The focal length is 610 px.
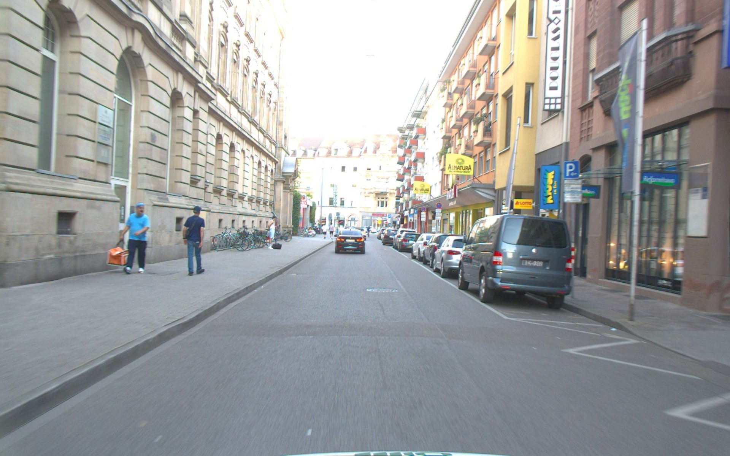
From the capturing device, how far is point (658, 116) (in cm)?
1549

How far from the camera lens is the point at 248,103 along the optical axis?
4044 centimetres

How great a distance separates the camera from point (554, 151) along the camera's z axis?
24723 mm

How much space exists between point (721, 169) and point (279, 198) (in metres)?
44.2

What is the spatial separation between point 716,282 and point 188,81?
18412 millimetres

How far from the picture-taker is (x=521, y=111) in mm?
27393

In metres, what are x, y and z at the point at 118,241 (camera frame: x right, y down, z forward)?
(-6.67, 0.44, 16.22)

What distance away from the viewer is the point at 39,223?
12.2 m

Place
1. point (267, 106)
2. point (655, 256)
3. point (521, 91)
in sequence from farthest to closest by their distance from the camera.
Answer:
point (267, 106) → point (521, 91) → point (655, 256)

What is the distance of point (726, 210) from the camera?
13.0 metres

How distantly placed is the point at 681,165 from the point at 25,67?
15096 mm

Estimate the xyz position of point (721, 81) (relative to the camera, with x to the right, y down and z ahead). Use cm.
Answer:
(746, -290, 1306)

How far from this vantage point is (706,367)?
8078mm

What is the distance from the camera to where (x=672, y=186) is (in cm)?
1411

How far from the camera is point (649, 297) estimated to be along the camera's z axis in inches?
602

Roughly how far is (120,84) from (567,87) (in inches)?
620

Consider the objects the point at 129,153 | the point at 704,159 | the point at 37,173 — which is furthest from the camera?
the point at 129,153

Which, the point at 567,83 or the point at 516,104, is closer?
the point at 567,83

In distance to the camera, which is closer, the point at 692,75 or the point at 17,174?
the point at 17,174

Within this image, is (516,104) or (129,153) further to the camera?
(516,104)

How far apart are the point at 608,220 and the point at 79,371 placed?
54.2ft

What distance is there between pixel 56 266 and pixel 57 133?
3236 mm

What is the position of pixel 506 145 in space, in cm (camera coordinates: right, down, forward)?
(669, -368, 3025)
